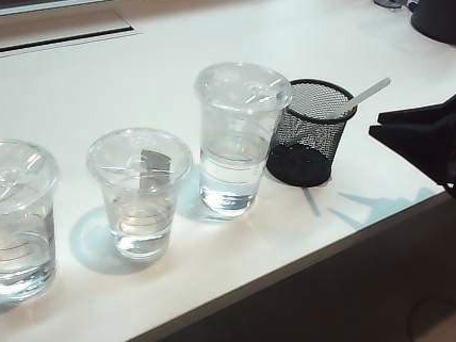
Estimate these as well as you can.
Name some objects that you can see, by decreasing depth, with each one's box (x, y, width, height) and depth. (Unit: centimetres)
black mesh pen holder: [266, 79, 91, 109], 55.7 cm
clear plastic cup: [196, 63, 96, 154], 44.8 cm
clear plastic cup: [87, 128, 106, 134], 43.1 cm

